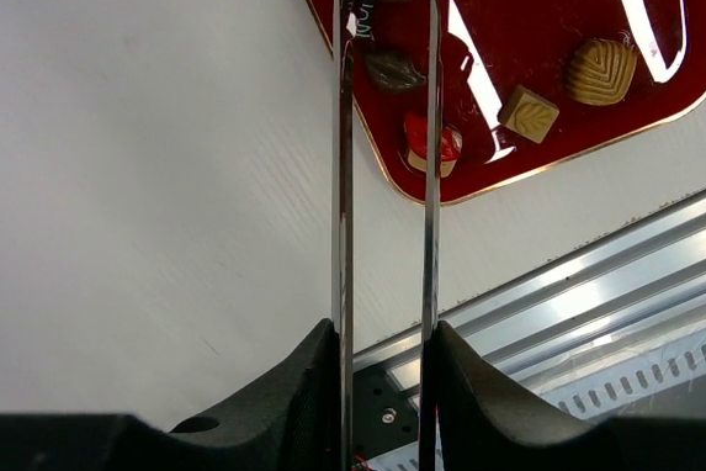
To hide the red tray at pixel (514, 28), which half of the photo should you cover, the right or left?
Answer:
Right.
To centre the red tray at pixel (514, 28) in a zoomed-in view, which direction should the view window pan, left or right?
Answer:
Right.
